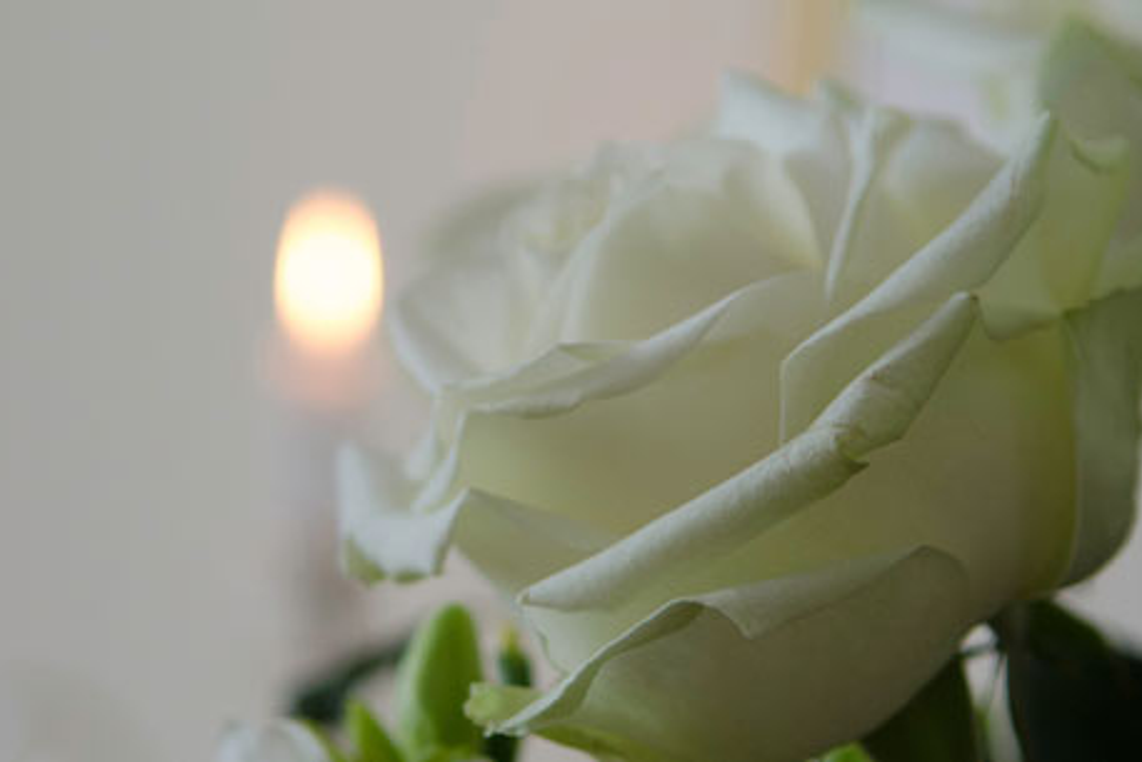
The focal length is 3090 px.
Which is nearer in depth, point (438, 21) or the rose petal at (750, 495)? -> The rose petal at (750, 495)
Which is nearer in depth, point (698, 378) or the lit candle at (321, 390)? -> Point (698, 378)
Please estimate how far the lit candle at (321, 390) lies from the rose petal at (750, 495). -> 25.9 centimetres
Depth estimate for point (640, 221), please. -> 27.2 centimetres
